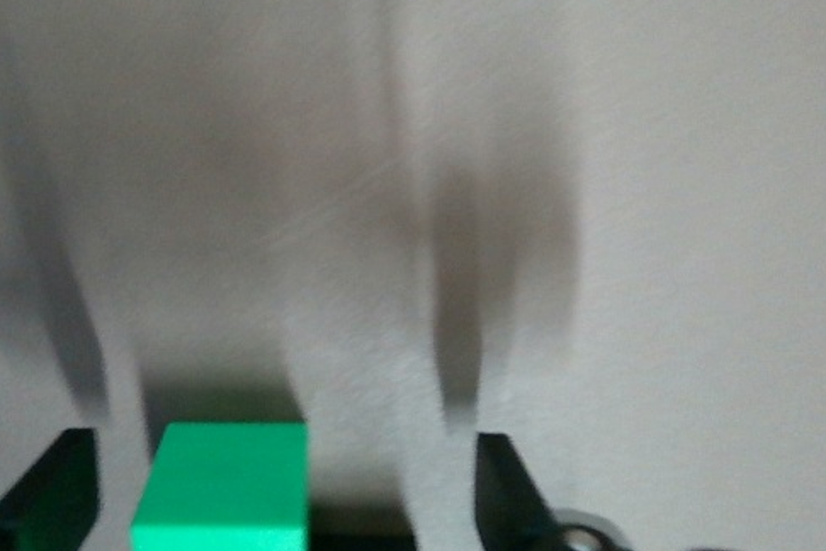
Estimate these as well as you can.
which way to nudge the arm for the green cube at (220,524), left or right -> Left.
